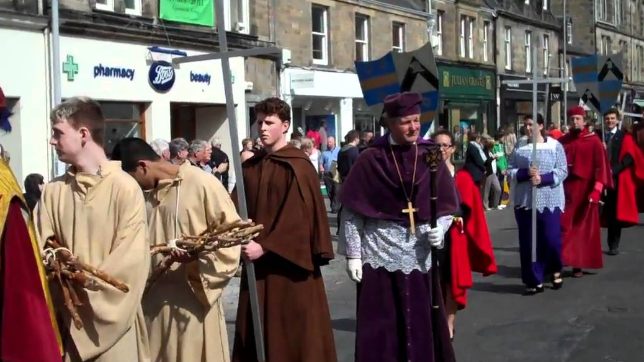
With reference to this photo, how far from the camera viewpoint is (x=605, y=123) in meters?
12.7

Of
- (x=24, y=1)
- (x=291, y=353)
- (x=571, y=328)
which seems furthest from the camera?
(x=24, y=1)

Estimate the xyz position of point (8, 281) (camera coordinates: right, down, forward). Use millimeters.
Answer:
(-1135, 365, 3313)

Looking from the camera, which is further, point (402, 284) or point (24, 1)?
point (24, 1)

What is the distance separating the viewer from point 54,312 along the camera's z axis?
12.3 feet

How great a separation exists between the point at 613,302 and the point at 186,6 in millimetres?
13553

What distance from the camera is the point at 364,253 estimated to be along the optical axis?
587 centimetres

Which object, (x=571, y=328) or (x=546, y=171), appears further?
(x=546, y=171)

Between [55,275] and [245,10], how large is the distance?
19.4m

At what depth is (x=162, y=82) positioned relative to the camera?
19923mm

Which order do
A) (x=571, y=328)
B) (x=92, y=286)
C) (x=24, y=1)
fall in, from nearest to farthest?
(x=92, y=286) < (x=571, y=328) < (x=24, y=1)

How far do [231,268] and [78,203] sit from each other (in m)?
1.06

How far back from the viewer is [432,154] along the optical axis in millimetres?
5786

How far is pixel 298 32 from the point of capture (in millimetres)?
24860

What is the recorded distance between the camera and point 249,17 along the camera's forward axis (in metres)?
22.8

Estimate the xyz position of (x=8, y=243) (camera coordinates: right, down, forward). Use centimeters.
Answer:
(-113, 23, 332)

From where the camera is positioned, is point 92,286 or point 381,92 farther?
point 381,92

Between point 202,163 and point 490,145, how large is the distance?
28.0ft

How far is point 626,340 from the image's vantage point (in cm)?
759

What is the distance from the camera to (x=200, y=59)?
17.5 feet

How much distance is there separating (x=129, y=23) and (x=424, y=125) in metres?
9.07

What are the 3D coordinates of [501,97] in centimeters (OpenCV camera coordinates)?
(765, -358, 3962)

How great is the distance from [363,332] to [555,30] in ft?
139
